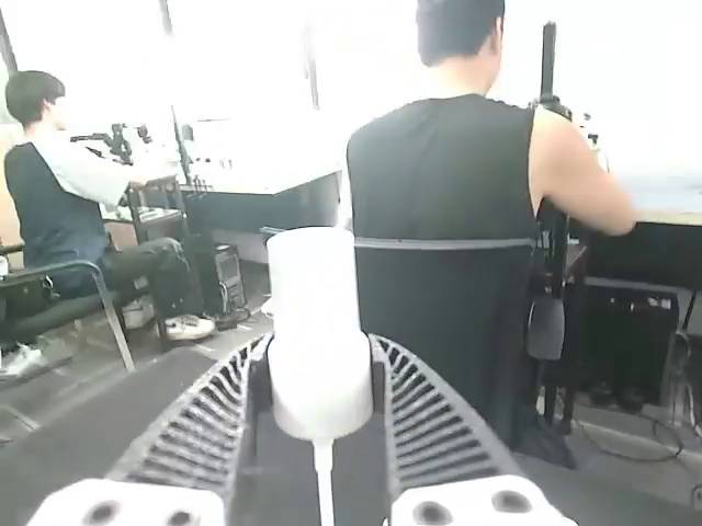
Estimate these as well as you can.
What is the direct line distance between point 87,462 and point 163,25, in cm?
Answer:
278 centimetres
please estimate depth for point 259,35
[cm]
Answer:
257 centimetres
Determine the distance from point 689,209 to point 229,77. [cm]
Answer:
225 centimetres
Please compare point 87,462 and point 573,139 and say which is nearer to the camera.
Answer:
point 87,462
